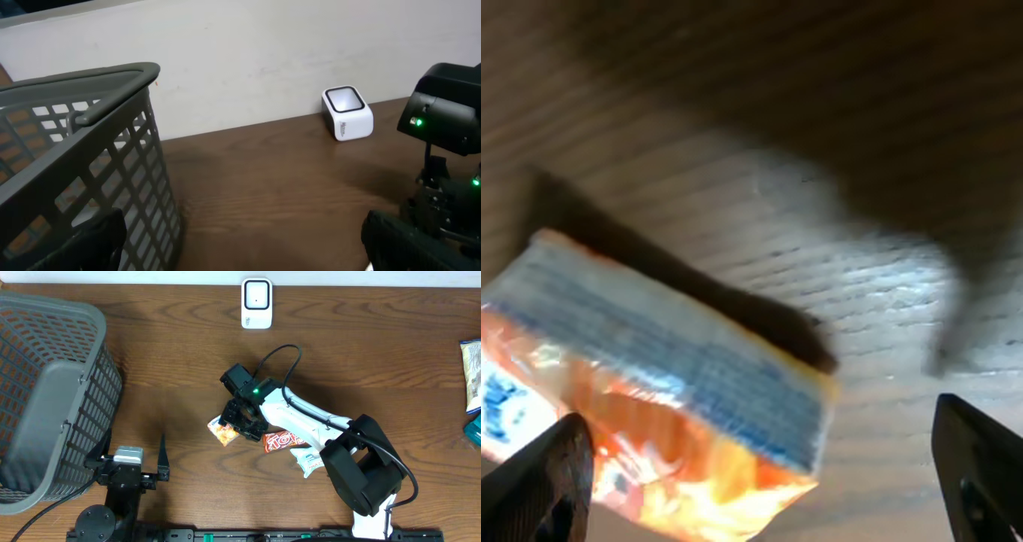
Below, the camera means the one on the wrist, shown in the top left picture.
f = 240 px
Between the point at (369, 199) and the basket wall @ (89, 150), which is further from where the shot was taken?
point at (369, 199)
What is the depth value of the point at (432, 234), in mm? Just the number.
214
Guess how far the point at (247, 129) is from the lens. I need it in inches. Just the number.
26.9
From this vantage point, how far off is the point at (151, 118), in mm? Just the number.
293
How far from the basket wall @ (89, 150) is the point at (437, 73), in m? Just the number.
0.284
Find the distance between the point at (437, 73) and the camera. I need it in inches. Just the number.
7.8
